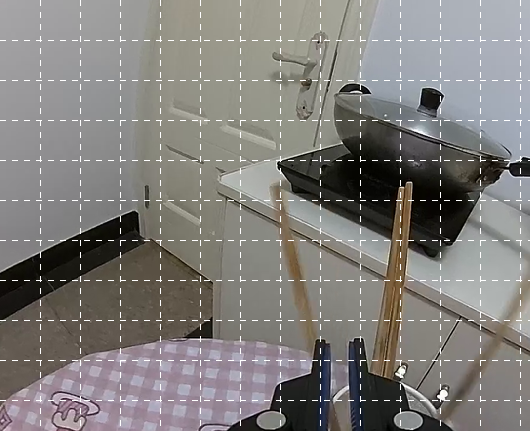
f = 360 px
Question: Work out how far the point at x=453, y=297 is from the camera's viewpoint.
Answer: 371mm

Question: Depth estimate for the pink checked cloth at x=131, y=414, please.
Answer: 275mm

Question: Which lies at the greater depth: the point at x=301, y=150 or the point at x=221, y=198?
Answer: the point at x=301, y=150

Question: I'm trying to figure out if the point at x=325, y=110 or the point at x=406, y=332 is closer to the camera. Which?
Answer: the point at x=406, y=332

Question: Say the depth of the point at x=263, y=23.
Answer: 989mm

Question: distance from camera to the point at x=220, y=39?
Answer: 1110mm

